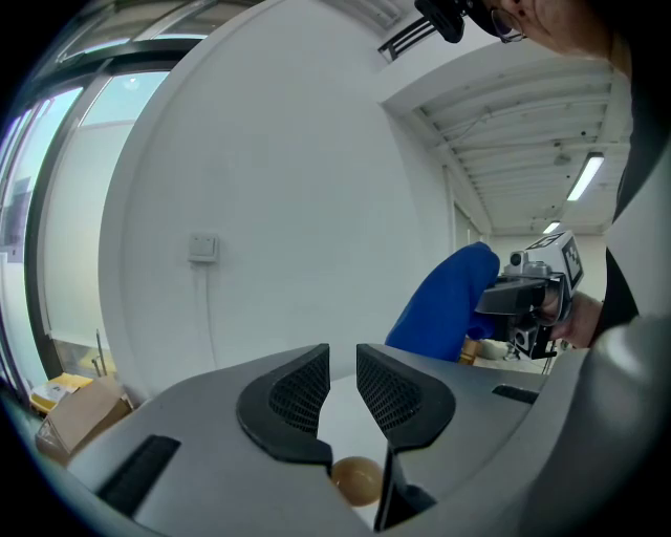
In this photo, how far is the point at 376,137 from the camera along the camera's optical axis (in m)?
0.805

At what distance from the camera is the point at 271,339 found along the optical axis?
51.5cm

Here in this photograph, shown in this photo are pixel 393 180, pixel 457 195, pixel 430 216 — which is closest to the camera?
pixel 393 180

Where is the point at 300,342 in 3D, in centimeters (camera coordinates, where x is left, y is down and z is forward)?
(15.5, 29.6, 58.1)

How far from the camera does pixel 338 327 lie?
2.247ft

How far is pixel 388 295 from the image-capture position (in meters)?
0.888

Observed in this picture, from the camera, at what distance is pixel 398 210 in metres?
0.928

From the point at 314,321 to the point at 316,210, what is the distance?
0.445m

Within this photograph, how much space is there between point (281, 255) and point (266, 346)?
0.333 metres

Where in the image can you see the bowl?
[356,479]

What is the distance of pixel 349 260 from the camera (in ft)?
2.326

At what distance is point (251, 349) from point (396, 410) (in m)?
0.569

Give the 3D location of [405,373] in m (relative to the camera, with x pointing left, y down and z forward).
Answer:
(-0.032, 0.053, 0.067)

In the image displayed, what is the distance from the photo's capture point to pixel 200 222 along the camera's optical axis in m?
0.379

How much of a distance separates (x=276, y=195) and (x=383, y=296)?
717 mm

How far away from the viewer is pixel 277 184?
0.510 m

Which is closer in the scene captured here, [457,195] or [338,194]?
[338,194]

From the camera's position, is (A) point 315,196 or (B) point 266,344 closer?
(B) point 266,344
